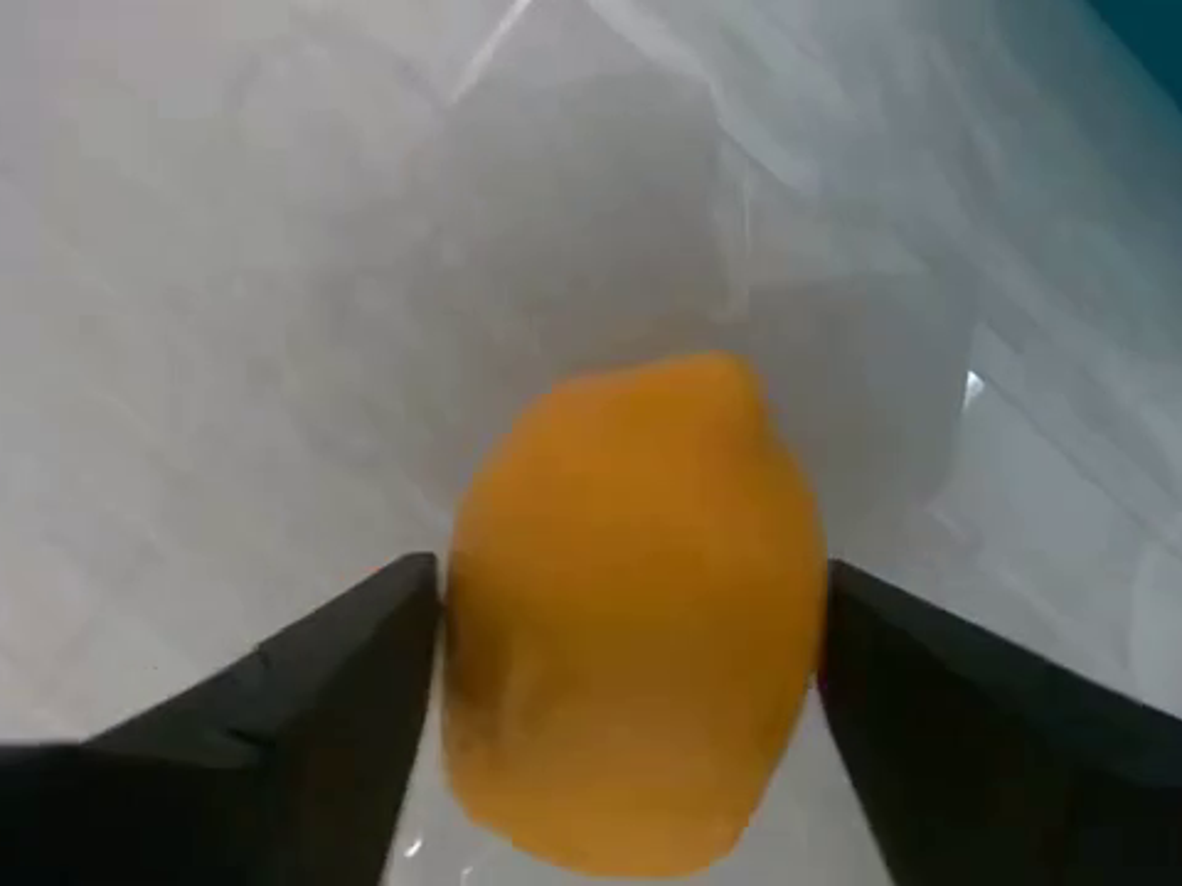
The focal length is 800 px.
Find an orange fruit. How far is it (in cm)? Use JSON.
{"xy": [636, 604], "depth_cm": 8.3}
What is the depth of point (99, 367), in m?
0.125
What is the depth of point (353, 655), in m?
0.073
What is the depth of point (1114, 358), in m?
0.116
